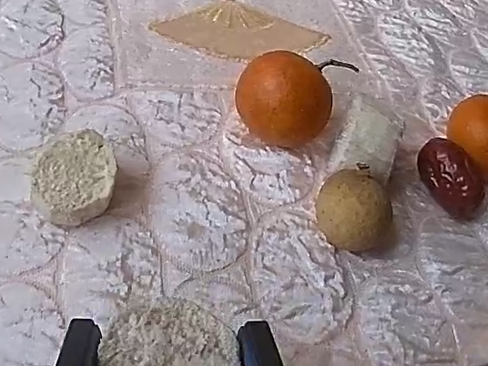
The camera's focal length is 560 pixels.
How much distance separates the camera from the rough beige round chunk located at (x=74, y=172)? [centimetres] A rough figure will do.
Estimated at 16 cm.
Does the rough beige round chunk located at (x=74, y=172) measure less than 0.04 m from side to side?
yes
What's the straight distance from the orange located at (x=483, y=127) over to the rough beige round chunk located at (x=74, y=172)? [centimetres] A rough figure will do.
That's roughly 14 cm.
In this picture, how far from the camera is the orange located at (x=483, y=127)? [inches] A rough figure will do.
Roughly 7 in from the viewpoint.
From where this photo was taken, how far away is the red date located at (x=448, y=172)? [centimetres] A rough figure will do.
17 cm from the camera.
